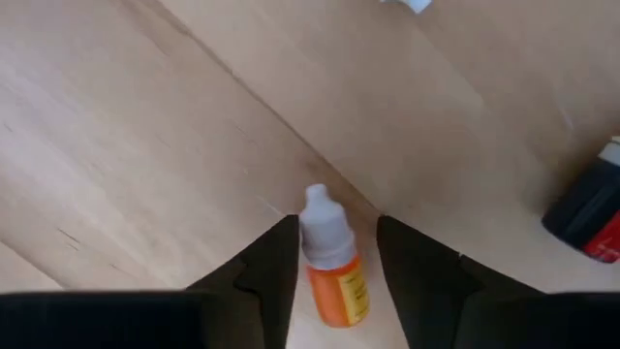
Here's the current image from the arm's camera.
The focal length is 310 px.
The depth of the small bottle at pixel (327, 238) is 10 cm.
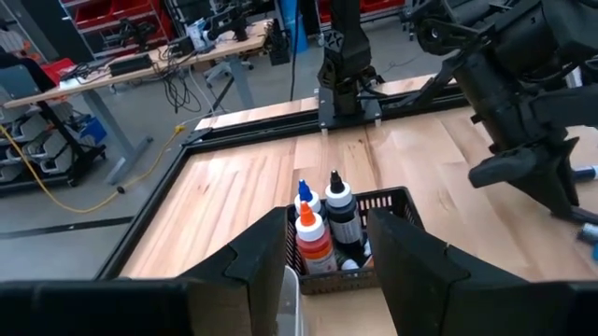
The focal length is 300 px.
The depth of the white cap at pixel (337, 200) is 32 cm.
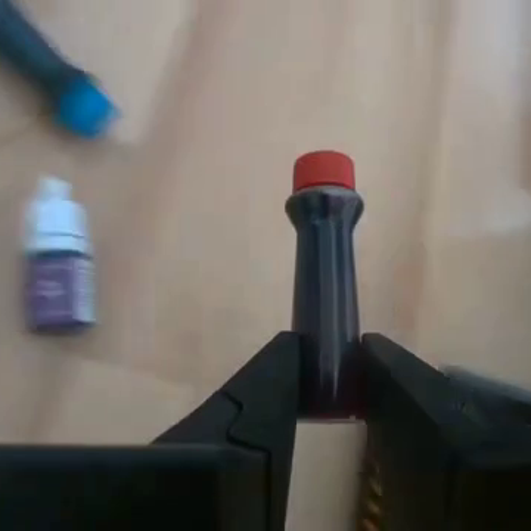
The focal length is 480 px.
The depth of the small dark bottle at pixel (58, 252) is 15 cm.
